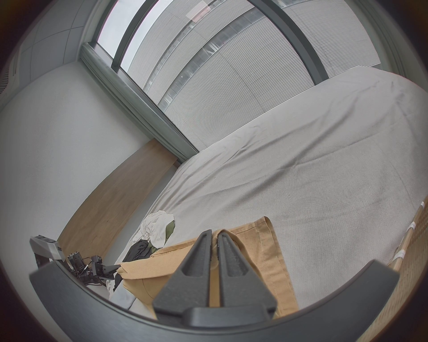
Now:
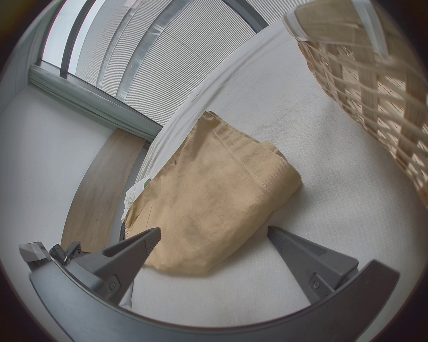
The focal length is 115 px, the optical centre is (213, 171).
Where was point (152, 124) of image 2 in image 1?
[187, 145]
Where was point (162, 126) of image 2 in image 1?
[196, 151]
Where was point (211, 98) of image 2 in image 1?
[266, 182]
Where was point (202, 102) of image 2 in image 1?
[252, 172]
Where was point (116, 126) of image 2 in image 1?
[152, 136]
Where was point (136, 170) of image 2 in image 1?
[160, 186]
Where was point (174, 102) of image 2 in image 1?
[215, 132]
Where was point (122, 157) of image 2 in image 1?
[150, 169]
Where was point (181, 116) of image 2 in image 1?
[223, 166]
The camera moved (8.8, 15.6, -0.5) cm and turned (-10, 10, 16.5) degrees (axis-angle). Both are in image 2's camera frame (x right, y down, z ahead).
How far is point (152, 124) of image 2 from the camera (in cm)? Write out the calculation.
Match in image 1: (187, 145)
Lens distortion: too large to triangulate
Estimated depth ≈ 113.5 cm
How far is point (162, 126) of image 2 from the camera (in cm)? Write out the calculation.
Match in image 1: (196, 151)
Lens distortion: too large to triangulate
Estimated depth ≈ 123.1 cm
